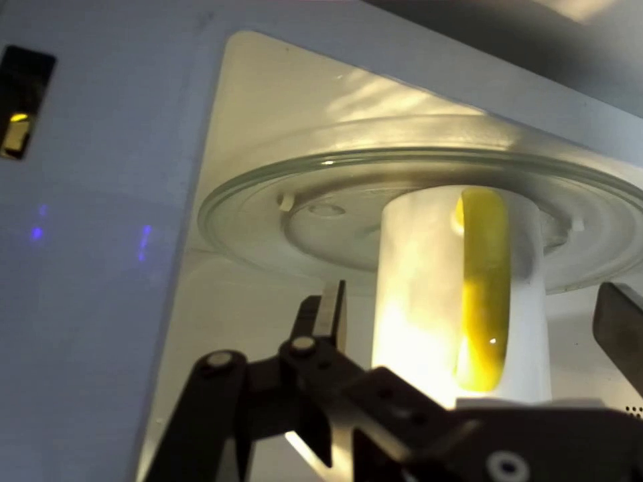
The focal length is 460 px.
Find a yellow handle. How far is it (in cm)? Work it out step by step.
Position in the image: (486, 288)
Edges: (462, 290), (510, 289)
Size in pixels = sqrt((510 - 462)**2 + (290 - 289)**2) = 48 px
Real size ~ 1.7 cm
Depth = focal length * real size / size in pixels = 460 * 1.7 / 48 = 16.3 cm
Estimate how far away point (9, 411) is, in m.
0.089
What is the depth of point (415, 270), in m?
0.198
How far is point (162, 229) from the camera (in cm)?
11.0
